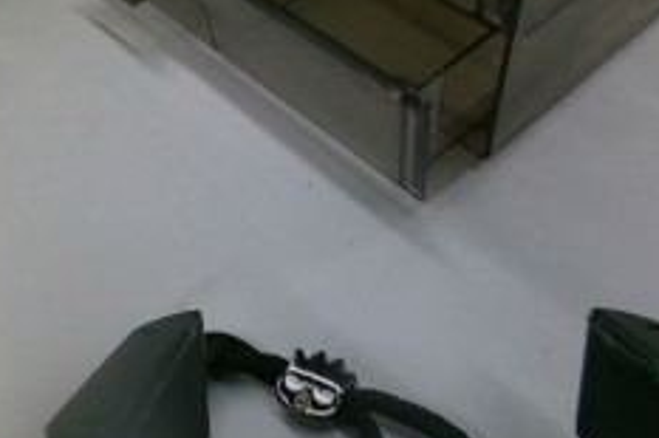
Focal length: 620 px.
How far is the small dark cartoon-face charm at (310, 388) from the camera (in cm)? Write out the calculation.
True size: about 1.2 cm
Opposite edges: (293, 412), (330, 362)
Size in pixels = sqrt((330 - 293)^2 + (412 - 362)^2) = 62 px
Distance from the camera = focal length * true size / size in pixels = 620 * 1.2 / 62 = 12.0 cm
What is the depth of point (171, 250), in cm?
14.9
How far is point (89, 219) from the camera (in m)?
0.15
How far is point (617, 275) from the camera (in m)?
0.14
